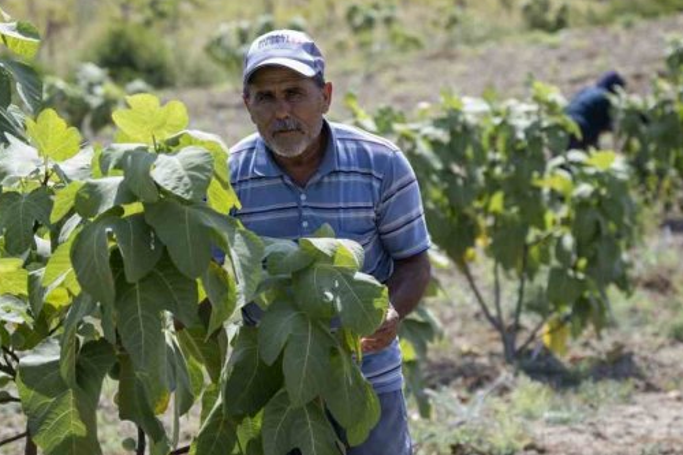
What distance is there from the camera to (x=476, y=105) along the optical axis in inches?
236

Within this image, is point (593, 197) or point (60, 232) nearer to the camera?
point (60, 232)

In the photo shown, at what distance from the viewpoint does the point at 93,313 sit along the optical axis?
200 cm

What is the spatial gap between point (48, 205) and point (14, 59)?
418mm

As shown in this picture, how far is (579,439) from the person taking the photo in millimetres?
5166

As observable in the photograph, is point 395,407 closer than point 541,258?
Yes

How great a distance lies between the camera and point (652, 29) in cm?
2057

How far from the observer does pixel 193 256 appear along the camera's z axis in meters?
1.90

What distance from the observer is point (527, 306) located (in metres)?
6.61

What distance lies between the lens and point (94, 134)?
41.0ft

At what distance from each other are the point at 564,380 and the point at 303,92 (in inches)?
156

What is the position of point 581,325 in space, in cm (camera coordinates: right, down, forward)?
(119, 49, 601)

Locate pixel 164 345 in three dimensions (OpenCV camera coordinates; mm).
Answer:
(-295, 196, 1978)

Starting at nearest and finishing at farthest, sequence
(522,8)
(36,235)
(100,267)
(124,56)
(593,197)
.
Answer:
(100,267) → (36,235) → (593,197) → (124,56) → (522,8)

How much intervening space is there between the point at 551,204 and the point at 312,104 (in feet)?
12.8

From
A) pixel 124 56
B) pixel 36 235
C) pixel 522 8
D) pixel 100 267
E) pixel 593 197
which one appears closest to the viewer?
pixel 100 267

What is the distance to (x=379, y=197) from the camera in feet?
8.92

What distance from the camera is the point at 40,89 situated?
2393 millimetres

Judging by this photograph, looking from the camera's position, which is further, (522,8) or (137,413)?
(522,8)

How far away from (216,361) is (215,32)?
20.0 metres

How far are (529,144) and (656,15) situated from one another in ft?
66.6

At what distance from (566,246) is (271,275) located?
407 cm

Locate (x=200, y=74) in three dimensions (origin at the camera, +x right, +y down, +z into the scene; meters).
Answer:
(-2.10, -2.27, 17.73)
